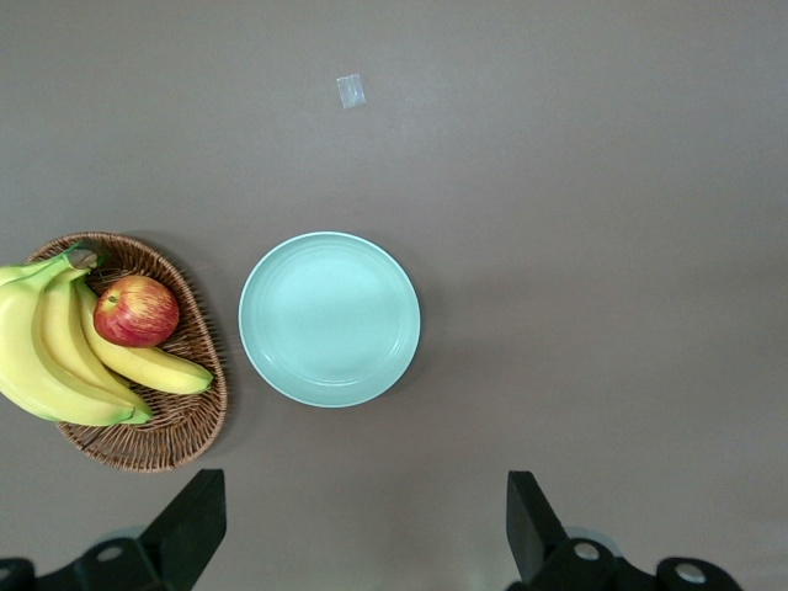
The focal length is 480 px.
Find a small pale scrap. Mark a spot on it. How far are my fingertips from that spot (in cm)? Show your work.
Where the fingertips would meet: at (367, 481), depth ≈ 16.4 cm
Small pale scrap: at (351, 91), depth ≈ 49.3 cm
Forward = object depth - fingertip depth = 49.3 - 16.4 = 32.9 cm
Right of the fingertips ≈ -3.8 cm
Down from the fingertips ≈ -27.9 cm
Distance = √(forward² + right² + down²) = √(32.9² + (-3.8)² + (-27.9)²) = 43.3 cm
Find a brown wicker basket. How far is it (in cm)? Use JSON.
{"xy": [161, 450], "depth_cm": 55.6}
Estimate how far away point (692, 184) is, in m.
0.51
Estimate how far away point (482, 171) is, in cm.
51.0
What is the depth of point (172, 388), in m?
0.51
